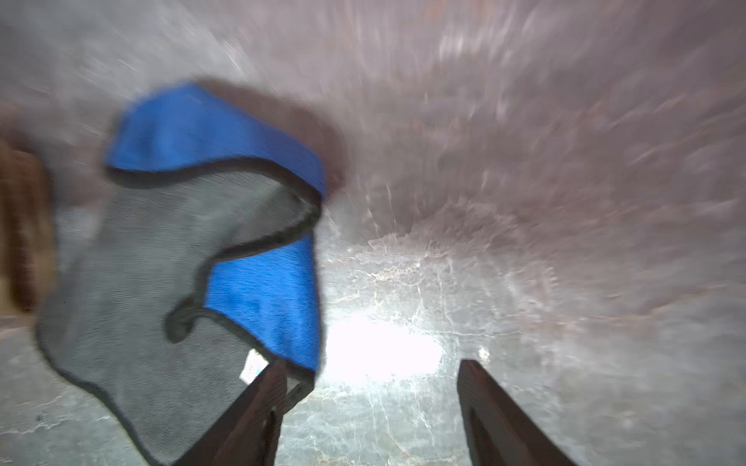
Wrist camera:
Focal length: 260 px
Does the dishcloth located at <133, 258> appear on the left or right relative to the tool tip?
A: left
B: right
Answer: A
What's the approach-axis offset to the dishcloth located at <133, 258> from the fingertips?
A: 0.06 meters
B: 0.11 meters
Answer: B
